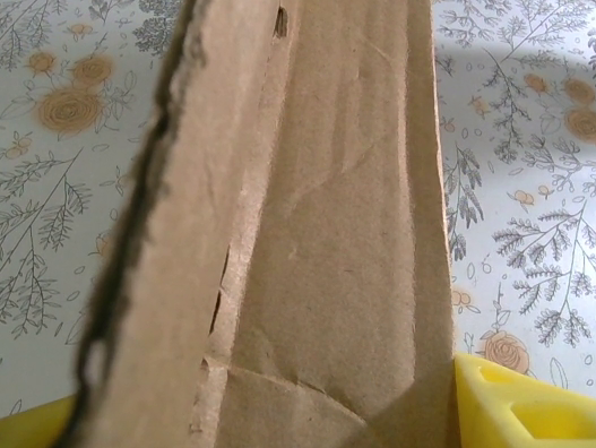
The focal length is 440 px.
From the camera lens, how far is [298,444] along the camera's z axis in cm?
7.8

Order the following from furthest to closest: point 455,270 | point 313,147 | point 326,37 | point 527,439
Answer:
1. point 455,270
2. point 326,37
3. point 313,147
4. point 527,439

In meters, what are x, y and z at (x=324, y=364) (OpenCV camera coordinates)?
(0.005, 0.027, 0.085)

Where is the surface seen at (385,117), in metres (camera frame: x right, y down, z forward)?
(0.023, -0.028, 0.116)

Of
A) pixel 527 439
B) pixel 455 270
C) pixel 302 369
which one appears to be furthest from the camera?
pixel 455 270

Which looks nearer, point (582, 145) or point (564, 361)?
point (564, 361)

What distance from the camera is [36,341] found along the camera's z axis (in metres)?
0.23

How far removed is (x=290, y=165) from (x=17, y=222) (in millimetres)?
229

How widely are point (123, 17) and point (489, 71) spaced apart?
31.3 centimetres

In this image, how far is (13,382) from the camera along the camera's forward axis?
0.721ft

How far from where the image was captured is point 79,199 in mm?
276

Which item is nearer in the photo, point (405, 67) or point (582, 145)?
point (405, 67)

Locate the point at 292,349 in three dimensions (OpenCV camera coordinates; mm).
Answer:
(-1, 25, 87)

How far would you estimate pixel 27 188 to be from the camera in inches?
10.89

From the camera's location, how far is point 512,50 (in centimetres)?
39.4

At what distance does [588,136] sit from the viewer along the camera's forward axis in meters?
0.35

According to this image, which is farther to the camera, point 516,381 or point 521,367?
point 521,367

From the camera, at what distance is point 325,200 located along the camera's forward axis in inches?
4.05

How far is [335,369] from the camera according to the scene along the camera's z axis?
85 mm

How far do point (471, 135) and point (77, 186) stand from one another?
28.2 cm

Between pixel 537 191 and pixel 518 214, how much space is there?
28 millimetres

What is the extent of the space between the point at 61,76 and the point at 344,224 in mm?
314

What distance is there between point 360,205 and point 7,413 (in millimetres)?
213
